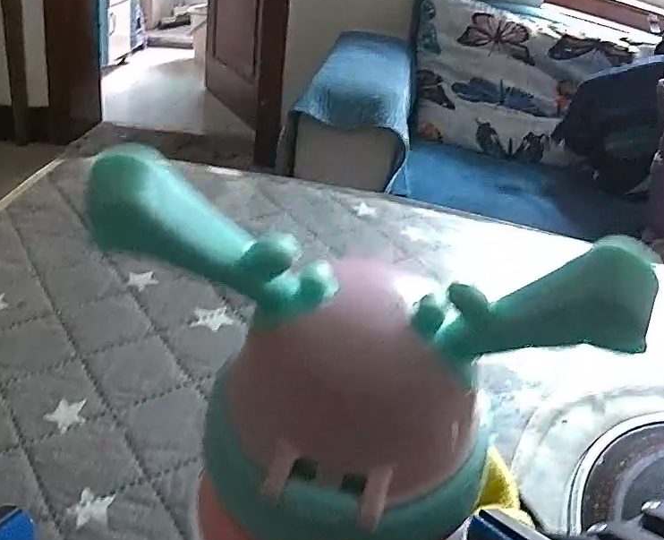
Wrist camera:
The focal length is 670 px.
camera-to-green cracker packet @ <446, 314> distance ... Can't see any green cracker packet
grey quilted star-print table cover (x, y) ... <24, 367>
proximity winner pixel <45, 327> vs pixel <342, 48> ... Pixel <45, 327>
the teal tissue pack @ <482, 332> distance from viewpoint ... Not found
